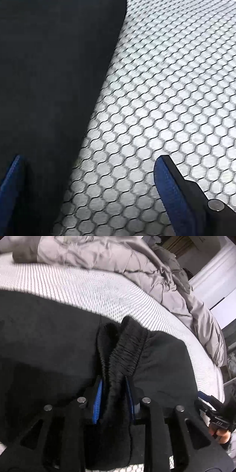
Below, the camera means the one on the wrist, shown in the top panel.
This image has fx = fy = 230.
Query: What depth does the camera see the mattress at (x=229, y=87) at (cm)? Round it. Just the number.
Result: 17
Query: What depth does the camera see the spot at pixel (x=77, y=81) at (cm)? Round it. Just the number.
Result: 15
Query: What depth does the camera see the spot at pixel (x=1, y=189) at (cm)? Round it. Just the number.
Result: 8
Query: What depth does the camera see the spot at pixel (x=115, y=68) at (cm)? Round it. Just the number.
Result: 18
